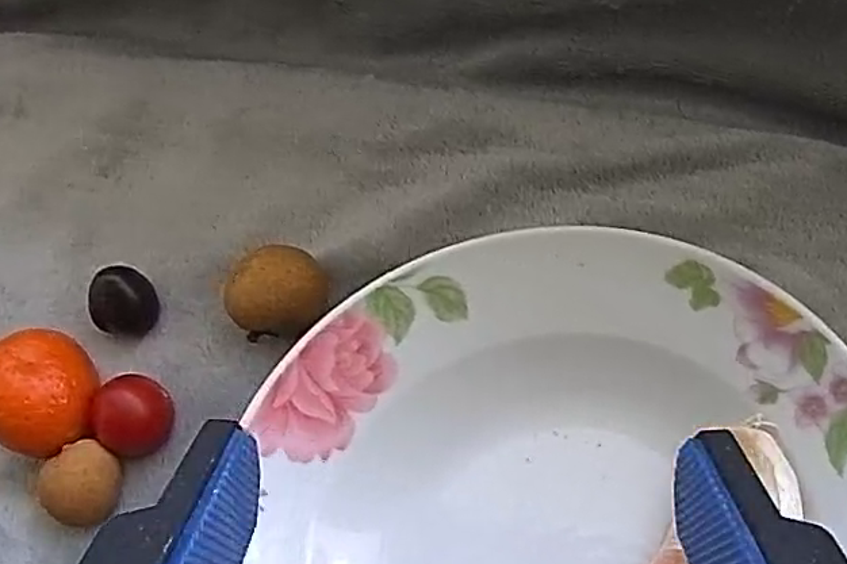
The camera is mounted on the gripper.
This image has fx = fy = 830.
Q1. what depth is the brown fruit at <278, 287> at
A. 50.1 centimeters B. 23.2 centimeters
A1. B

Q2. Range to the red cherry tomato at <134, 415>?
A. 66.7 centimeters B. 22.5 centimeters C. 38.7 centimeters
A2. B

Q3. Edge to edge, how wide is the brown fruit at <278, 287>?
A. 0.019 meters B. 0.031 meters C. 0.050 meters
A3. B

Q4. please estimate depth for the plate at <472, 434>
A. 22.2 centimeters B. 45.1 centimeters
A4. A

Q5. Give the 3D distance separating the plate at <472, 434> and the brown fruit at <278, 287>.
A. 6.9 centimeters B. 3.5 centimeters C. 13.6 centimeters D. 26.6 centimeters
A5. A

